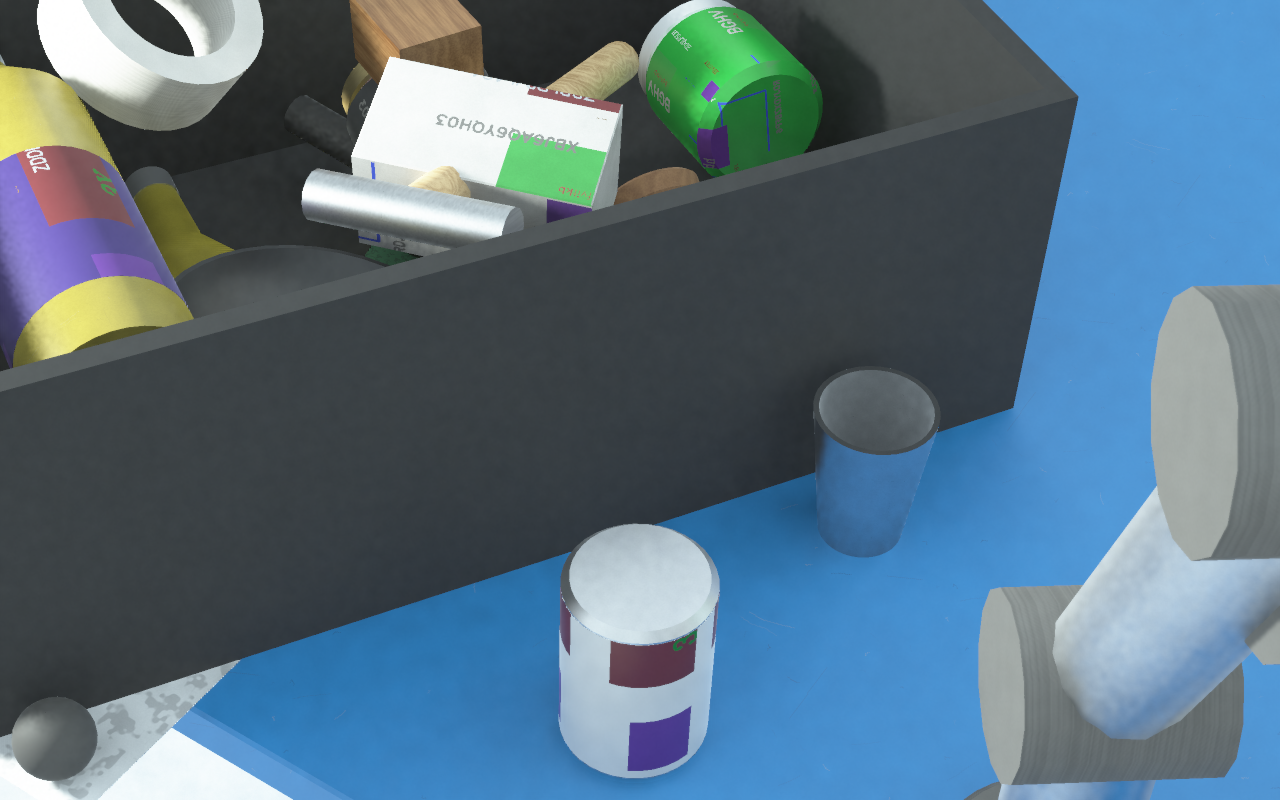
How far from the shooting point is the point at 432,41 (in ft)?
3.928

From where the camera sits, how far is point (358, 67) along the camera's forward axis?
50.29 inches

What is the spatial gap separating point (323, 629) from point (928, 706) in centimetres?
31.0

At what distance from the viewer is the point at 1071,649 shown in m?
0.852

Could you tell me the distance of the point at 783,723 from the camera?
3.626 feet

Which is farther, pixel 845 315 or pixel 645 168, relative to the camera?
pixel 645 168

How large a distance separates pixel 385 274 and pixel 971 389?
1.274 ft

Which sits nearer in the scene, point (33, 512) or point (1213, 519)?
point (1213, 519)

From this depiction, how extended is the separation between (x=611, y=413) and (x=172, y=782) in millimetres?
1104

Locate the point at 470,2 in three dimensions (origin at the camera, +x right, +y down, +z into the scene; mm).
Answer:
(-108, -252, 1408)

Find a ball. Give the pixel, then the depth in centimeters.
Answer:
[54,739], 103.9 centimeters

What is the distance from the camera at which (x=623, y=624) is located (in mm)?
1004

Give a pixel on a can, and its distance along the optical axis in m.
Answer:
[636,649], 1.005 m

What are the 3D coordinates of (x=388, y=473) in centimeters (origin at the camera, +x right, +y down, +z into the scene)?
(-12.3, 3.6, 108.0)

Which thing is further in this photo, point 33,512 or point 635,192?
point 635,192

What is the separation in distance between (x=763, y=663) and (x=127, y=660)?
12.50 inches

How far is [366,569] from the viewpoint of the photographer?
1.119 meters

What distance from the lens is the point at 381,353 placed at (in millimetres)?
1025

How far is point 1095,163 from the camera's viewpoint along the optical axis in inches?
56.75
